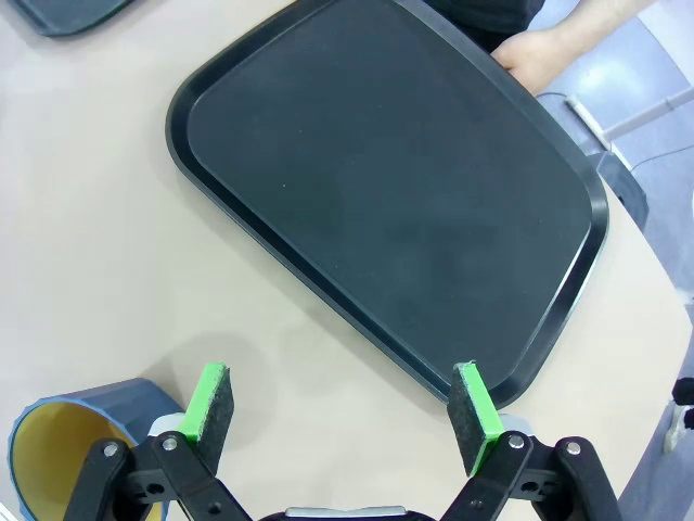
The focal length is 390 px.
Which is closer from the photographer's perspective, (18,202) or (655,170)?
(18,202)

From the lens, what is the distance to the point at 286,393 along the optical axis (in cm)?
25.1

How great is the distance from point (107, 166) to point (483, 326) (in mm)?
302

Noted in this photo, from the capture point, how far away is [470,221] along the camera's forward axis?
290mm

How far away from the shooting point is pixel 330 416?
0.26m

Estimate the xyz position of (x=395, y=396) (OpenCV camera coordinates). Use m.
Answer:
(0.033, 0.091, 0.267)

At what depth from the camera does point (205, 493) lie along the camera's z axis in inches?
2.87

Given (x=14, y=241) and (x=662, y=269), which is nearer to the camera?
(x=14, y=241)

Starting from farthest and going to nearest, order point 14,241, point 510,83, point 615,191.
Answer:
point 615,191, point 510,83, point 14,241

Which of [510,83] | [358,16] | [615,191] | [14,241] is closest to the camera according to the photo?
[14,241]

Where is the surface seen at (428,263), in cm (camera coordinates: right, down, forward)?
(5.8, -0.4, 27.8)

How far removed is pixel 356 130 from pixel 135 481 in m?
0.26

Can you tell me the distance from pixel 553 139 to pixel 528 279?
0.14 meters

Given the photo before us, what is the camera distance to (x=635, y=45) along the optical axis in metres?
1.70

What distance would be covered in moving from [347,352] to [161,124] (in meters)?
0.21

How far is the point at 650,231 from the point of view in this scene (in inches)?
59.16

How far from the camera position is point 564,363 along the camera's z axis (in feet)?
1.00

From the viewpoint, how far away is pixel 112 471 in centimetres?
7.4

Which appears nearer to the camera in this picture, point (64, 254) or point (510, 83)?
point (64, 254)

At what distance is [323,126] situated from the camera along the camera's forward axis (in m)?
0.27

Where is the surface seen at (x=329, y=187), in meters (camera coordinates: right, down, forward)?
(-0.013, -0.056, 0.268)

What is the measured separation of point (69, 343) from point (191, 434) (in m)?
0.20

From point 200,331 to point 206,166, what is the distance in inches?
4.38
